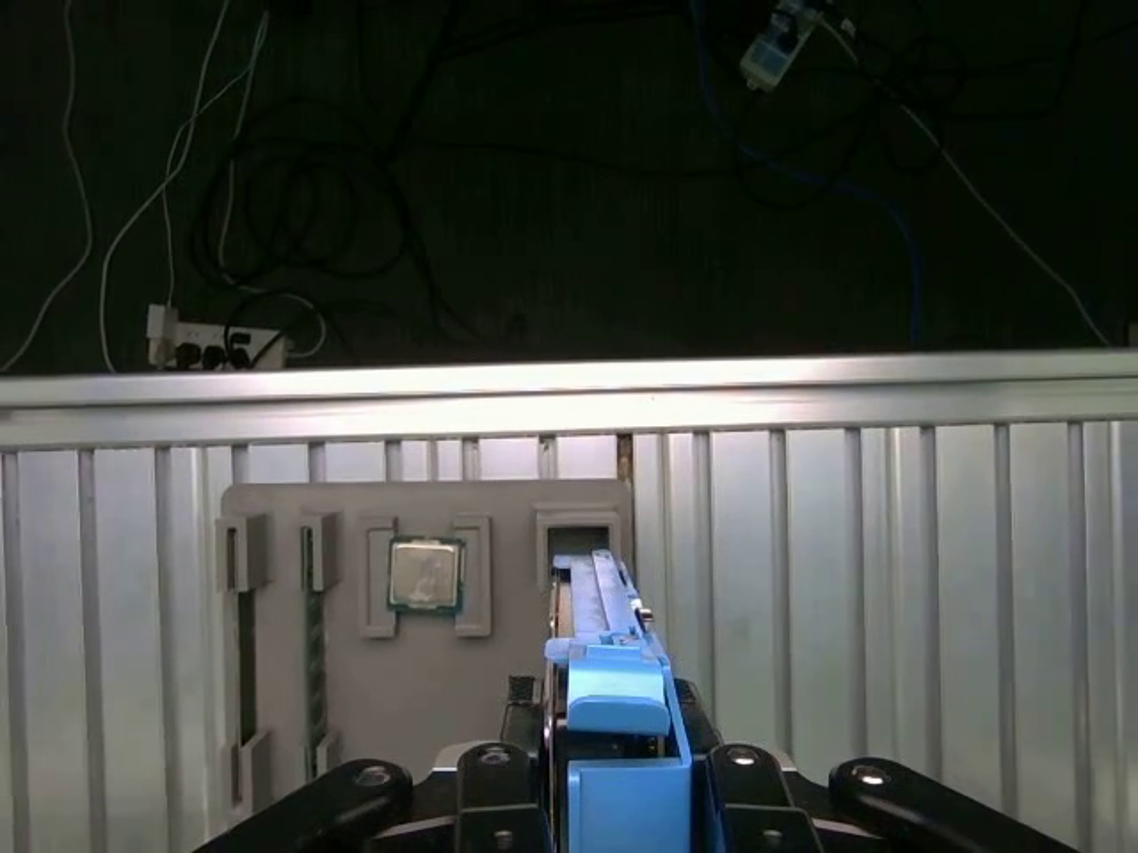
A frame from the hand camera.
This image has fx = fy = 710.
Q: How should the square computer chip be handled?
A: Hold it gently by its edges.
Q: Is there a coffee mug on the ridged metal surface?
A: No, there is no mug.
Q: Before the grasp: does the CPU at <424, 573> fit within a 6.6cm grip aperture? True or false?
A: true
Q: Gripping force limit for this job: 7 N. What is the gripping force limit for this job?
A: 7 N
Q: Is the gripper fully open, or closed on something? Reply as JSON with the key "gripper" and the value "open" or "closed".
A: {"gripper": "closed"}
